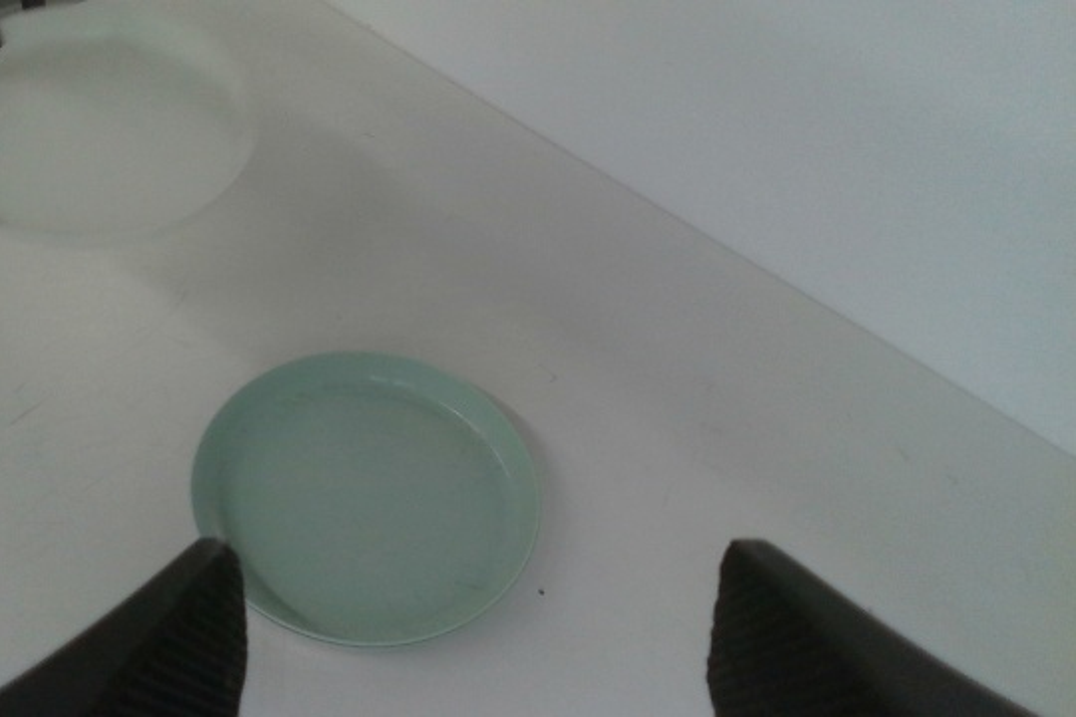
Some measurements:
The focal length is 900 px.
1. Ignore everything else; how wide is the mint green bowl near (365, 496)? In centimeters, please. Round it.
approx. 19 centimeters
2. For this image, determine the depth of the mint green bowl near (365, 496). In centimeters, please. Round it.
approx. 50 centimeters
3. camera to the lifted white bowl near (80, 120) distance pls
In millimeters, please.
approx. 615 millimeters
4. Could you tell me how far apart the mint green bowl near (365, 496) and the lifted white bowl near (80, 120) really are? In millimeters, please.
approx. 333 millimeters
